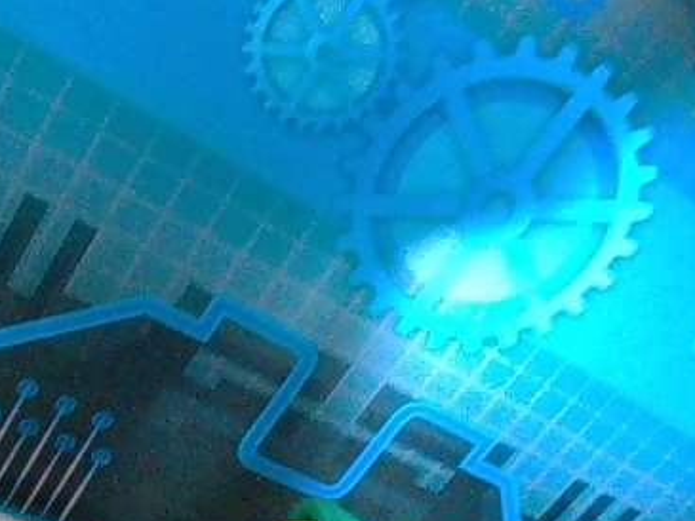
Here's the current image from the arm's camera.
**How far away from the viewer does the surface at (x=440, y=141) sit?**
62.7 centimetres.

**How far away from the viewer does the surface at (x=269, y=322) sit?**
66.9 centimetres.

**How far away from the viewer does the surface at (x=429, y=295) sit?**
68.6 centimetres.

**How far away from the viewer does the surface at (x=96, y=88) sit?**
56.1 centimetres.

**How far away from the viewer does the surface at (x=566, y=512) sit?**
82.6 centimetres.

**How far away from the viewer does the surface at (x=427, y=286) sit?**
68.0 centimetres.

